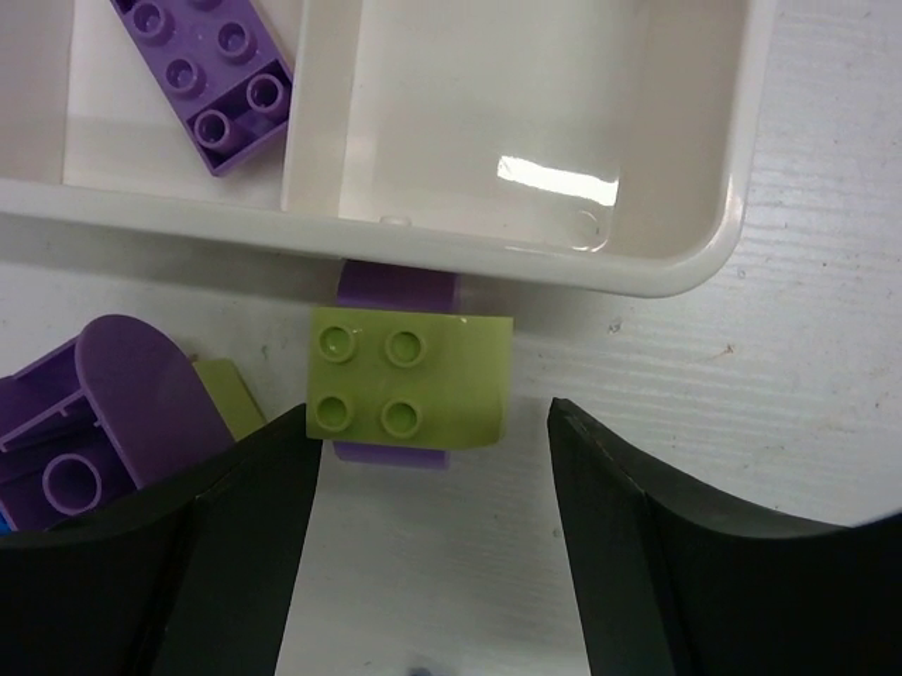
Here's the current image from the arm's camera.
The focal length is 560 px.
> If the yellow-green lego near [399, 379] is pushed straight away from the purple lego near [212, 55], which way does the yellow-green lego near [399, 379] slide in the image, right or left?
right
> Which of the purple lego near [212, 55] or the yellow-green lego near [399, 379] leaves more empty space between itself and the top of the image?
the yellow-green lego
> Which side edge of the image is the purple lego near [212, 55] not nearer to than the yellow-green lego near [399, 379], right or left?
right
> Compared with the yellow-green lego near [399, 379], does the purple lego near [212, 55] have more room between it and the photo's top edge?
no
